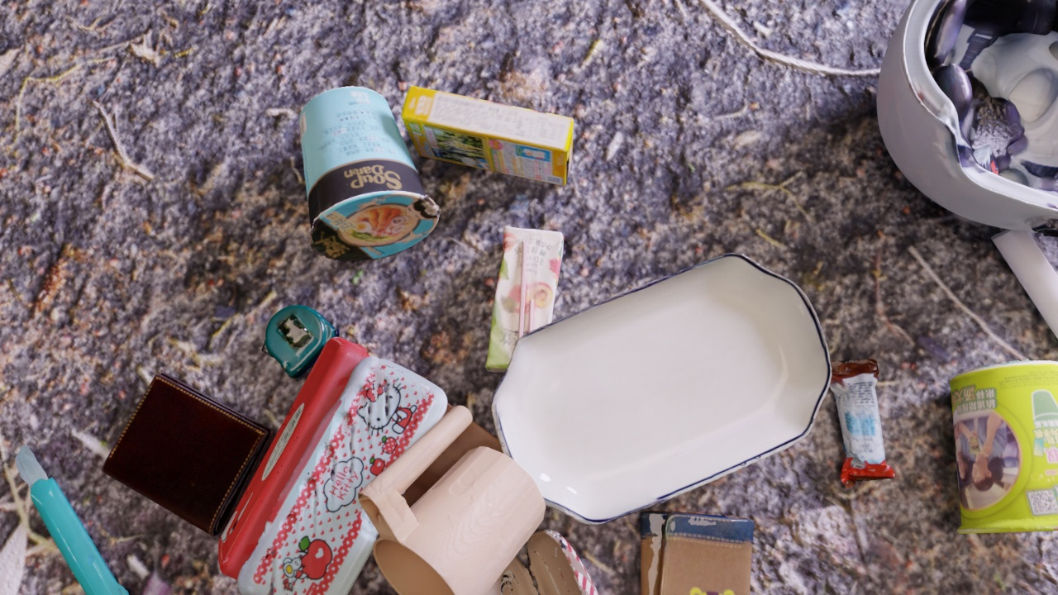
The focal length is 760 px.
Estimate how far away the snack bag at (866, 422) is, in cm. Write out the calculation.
Edges: (849, 360), (868, 480)
Real size ≈ 9.9 cm
Size in pixels = sqrt((868 - 849)^2 + (480 - 360)^2) = 121 px
Distance from the camera = focal length * real size / size in pixels = 760 * 9.9 / 121 = 62.2 cm
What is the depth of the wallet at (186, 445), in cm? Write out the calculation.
Edges: (130, 419), (245, 485)
Real size ≈ 11.2 cm
Size in pixels = sqrt((245 - 130)^2 + (485 - 419)^2) = 133 px
Distance from the camera = focal length * real size / size in pixels = 760 * 11.2 / 133 = 64.0 cm
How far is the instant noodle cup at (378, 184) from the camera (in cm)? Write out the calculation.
Edges: (362, 86), (362, 260)
Real size ≈ 14.8 cm
Size in pixels = 260 - 86 = 174 px
Distance from the camera = focal length * real size / size in pixels = 760 * 14.8 / 174 = 64.6 cm
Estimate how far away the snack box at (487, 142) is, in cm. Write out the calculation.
Edges: (401, 116), (572, 152)
Real size ≈ 14.9 cm
Size in pixels = sqrt((572 - 401)^2 + (152 - 116)^2) = 175 px
Distance from the camera = focal length * real size / size in pixels = 760 * 14.9 / 175 = 64.7 cm
